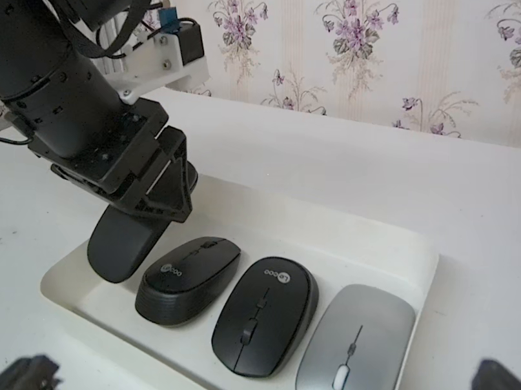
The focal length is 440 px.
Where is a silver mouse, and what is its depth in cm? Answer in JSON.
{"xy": [356, 348], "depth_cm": 28.3}
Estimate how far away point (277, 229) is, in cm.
42.2
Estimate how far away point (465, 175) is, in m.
0.486
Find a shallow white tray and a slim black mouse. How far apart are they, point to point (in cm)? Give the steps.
Shallow white tray: pixel (348, 248), depth ≈ 38.3 cm
Slim black mouse: pixel (270, 305), depth ≈ 31.6 cm
Offset across the image ≈ 7.5 cm
Depth offset = 38.3 - 31.6 = 6.7 cm
Total distance = √(offset across the image² + depth offset²) = √(7.5² + 6.7²) = 10.1 cm
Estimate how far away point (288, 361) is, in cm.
30.2
